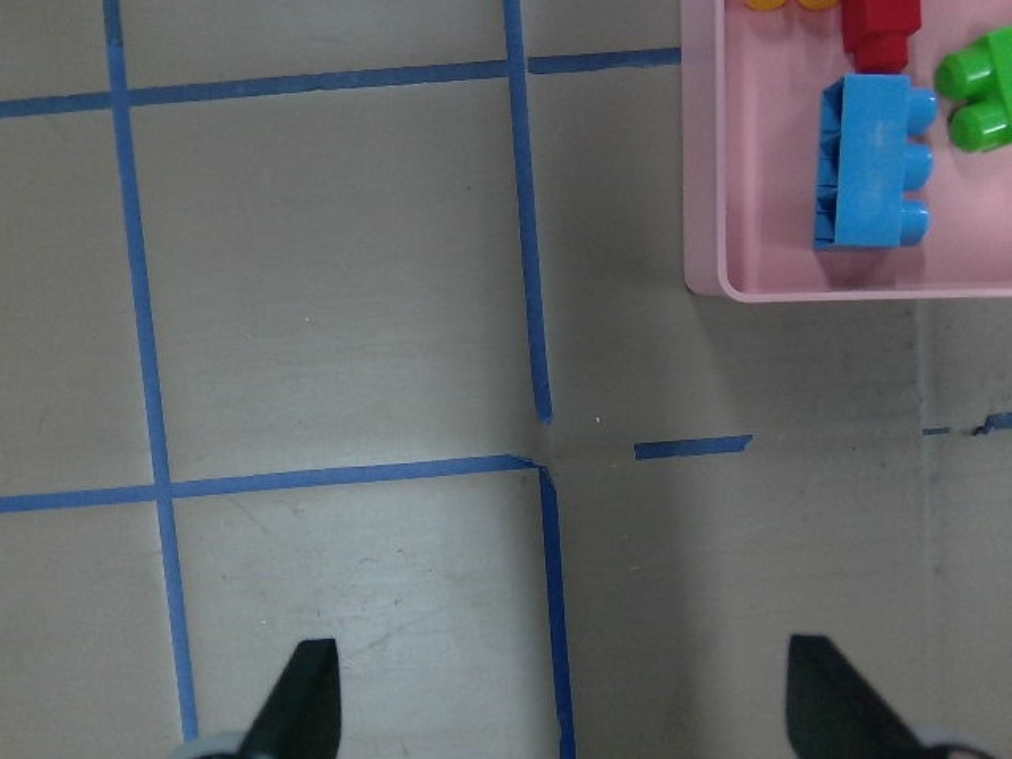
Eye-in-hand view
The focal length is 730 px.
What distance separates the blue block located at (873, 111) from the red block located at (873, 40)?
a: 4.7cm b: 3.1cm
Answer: a
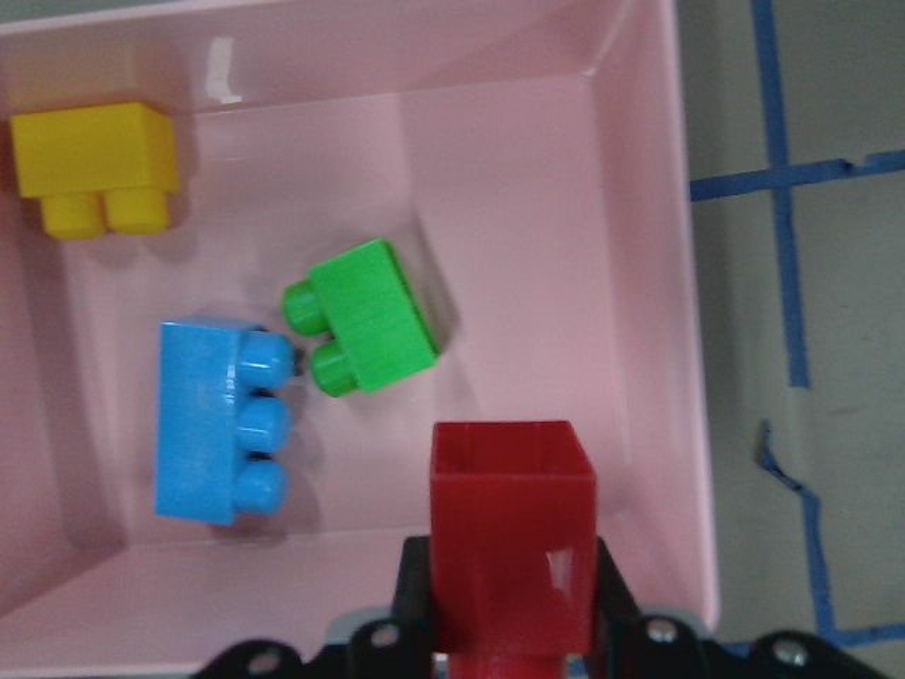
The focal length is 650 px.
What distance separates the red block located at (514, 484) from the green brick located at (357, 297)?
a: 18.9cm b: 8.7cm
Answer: a
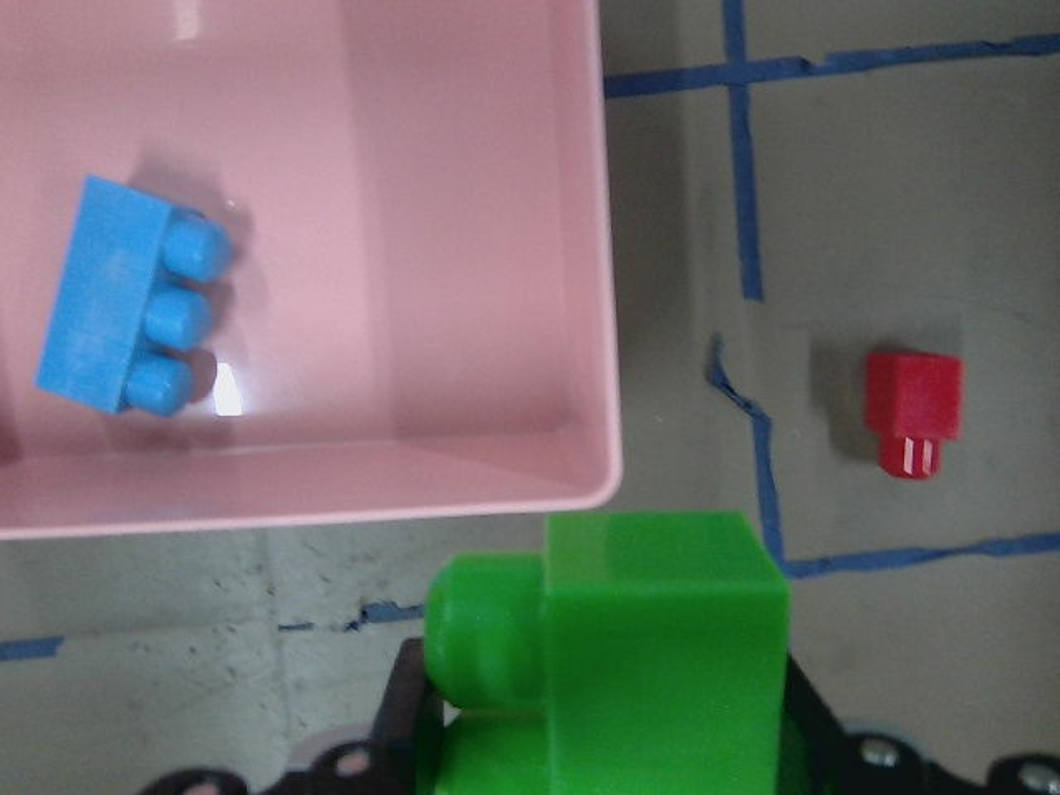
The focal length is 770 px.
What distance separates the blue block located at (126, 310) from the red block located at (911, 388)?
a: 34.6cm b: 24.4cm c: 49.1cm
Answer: a
